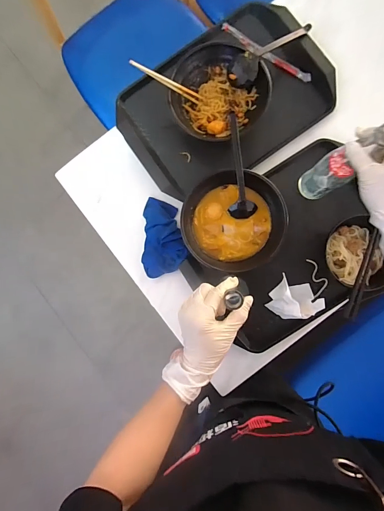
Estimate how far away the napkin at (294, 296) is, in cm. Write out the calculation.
Edges: (282, 279), (324, 308)
Real size ≈ 10.2 cm
Size in pixels = √((324 - 282)² + (308 - 279)²) = 51 px
Focal length ≈ 290 px
Depth = focal length × real size / size in pixels = 290 × 10.2 / 51 = 58.0 cm
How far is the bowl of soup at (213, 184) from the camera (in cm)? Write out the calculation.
Edges: (180, 221), (288, 221)
Real size ≈ 21.1 cm
Size in pixels = 288 - 180 = 108 px
Depth = focal length × real size / size in pixels = 290 × 21.1 / 108 = 56.7 cm
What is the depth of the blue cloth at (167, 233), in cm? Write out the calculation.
Edges: (156, 198), (154, 278)
Real size ≈ 16.2 cm
Size in pixels = √((156 - 154)² + (278 - 198)²) = 80 px
Depth = focal length × real size / size in pixels = 290 × 16.2 / 80 = 58.7 cm
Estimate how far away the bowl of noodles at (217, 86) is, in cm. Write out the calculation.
Edges: (168, 91), (271, 91)
Real size ≈ 20.5 cm
Size in pixels = 271 - 168 = 103 px
Depth = focal length × real size / size in pixels = 290 × 20.5 / 103 = 57.7 cm
